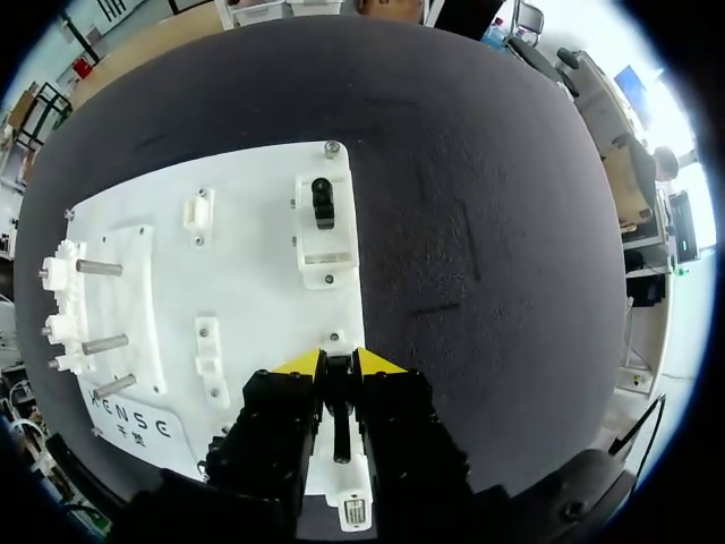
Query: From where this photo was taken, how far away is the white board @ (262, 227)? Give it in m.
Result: around 0.131m
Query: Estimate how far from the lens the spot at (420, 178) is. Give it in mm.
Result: around 153mm
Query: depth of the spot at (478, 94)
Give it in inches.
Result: around 6.7in
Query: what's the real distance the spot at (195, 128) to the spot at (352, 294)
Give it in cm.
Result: around 17.9cm
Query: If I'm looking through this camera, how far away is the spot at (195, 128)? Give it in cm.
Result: around 14.1cm
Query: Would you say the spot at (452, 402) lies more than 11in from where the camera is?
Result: no
